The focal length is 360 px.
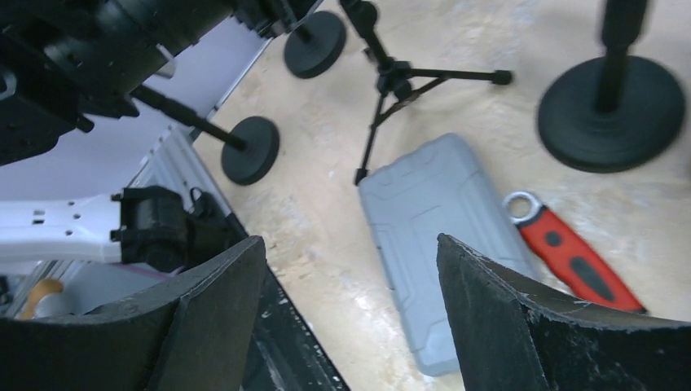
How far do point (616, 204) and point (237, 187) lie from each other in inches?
18.28

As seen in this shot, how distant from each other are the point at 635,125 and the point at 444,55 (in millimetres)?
211

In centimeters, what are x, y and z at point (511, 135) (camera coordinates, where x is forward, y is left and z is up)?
(35.4, -16.0, 6.5)

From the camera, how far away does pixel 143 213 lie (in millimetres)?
385

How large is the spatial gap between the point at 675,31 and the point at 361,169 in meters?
0.31

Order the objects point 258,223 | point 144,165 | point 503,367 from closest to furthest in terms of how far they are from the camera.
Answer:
point 503,367
point 258,223
point 144,165

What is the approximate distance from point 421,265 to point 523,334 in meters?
0.24

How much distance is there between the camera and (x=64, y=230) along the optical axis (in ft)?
1.16

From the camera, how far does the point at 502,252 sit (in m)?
0.28

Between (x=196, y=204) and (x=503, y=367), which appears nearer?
(x=503, y=367)

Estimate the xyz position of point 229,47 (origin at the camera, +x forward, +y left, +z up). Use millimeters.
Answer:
(631, 220, 274)

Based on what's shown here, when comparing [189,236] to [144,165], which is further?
[144,165]

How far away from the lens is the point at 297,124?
0.51 meters

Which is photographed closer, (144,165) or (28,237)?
(28,237)

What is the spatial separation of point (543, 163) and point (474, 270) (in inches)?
10.86

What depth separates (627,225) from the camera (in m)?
0.28

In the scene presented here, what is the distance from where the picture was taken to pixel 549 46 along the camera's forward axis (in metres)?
0.36

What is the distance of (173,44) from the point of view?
0.724 feet

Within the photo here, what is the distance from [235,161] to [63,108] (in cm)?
31.2

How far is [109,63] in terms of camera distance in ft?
0.68

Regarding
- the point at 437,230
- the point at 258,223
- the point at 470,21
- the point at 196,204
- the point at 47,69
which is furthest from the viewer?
the point at 196,204

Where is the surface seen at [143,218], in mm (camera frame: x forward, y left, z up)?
(382, 227, -20)

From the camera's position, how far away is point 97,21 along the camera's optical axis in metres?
0.20
